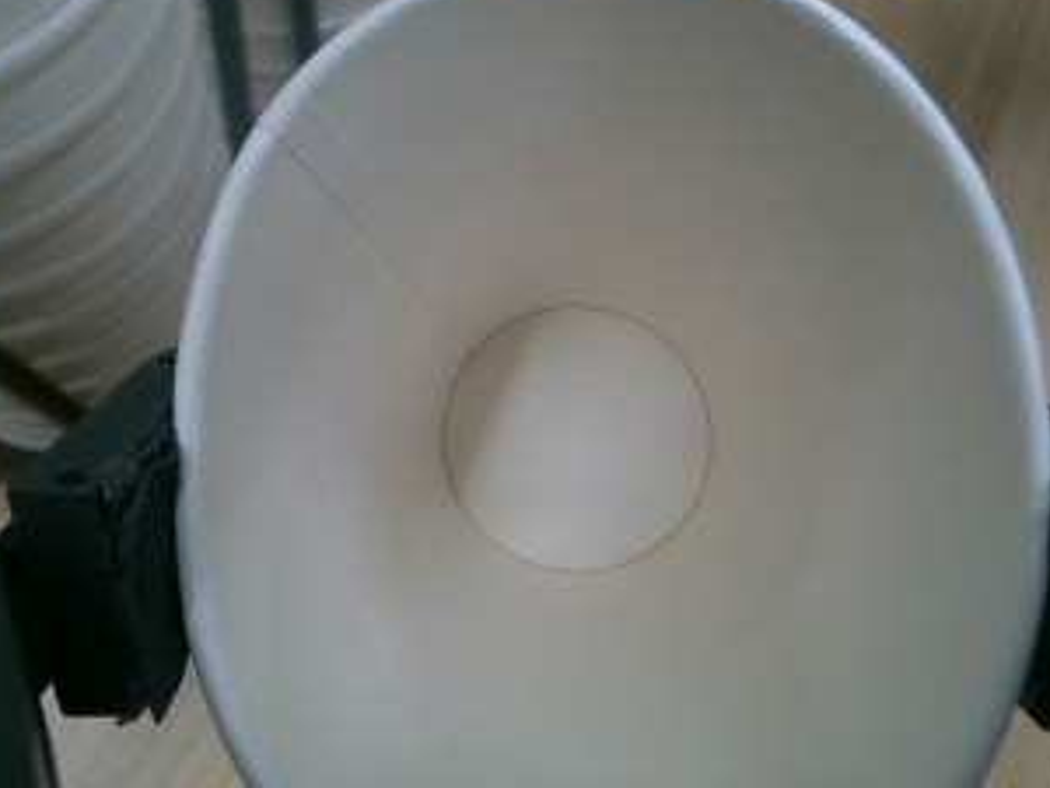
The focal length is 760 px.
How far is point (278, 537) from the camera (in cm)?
8.6
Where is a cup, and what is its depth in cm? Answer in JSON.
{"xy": [607, 408], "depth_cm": 14.2}
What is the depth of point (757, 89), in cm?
8.2
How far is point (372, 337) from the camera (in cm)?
10.5
